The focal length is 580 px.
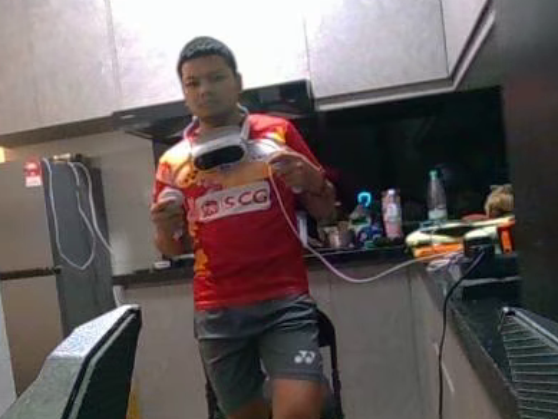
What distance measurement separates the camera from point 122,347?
9.7cm

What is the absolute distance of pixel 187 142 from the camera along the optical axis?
1.489 m

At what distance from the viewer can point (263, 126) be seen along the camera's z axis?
4.772ft

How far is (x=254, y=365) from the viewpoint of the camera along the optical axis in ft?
4.517

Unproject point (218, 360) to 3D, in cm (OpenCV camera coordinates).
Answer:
(-14.3, 35.9, 135.8)

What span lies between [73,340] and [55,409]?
0.054ft

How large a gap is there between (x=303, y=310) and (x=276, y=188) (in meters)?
0.299

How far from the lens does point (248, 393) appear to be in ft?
4.476

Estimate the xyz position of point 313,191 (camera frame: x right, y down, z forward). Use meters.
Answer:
(0.081, -0.043, 1.370)

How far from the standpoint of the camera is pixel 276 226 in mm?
1393

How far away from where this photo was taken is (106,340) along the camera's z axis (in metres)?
0.091

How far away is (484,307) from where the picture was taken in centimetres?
76.8

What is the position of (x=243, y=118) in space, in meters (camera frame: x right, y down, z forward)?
(-0.089, -0.228, 1.466)

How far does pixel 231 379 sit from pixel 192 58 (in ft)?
2.527

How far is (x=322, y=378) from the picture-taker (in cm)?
130.7
